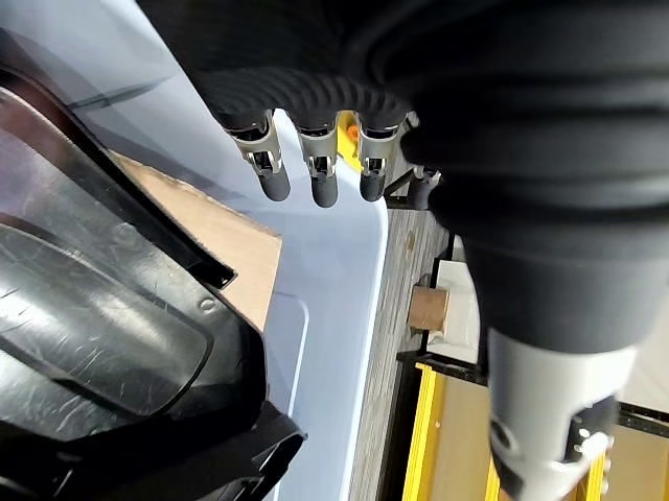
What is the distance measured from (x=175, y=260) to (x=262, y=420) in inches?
6.23

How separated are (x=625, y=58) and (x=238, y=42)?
67mm

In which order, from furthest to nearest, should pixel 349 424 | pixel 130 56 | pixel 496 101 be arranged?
pixel 349 424
pixel 130 56
pixel 496 101

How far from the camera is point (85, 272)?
0.610 feet

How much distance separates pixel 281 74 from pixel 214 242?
0.22 meters

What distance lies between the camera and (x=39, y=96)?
5.52 inches

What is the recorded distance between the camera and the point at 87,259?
0.609ft

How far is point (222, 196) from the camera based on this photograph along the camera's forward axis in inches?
13.22

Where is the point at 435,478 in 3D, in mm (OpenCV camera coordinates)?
(369, 829, 1298)

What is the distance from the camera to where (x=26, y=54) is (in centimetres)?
15.6

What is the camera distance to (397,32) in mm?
52

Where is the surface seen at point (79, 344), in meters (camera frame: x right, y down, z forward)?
(-0.151, 0.044, 0.190)

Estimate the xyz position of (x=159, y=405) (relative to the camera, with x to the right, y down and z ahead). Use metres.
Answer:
(-0.128, 0.096, 0.230)

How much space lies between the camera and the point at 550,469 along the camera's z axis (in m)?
0.06

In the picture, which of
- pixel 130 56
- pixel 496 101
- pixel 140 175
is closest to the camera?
pixel 496 101

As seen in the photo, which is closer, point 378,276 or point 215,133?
point 215,133

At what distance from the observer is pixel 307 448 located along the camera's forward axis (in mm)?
348

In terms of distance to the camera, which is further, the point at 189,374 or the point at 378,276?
the point at 378,276

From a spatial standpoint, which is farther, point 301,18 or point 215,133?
point 215,133

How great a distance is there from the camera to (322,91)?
0.08 meters

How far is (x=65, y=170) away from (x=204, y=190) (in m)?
0.15

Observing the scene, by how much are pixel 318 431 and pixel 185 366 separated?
0.566ft

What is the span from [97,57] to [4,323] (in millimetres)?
142
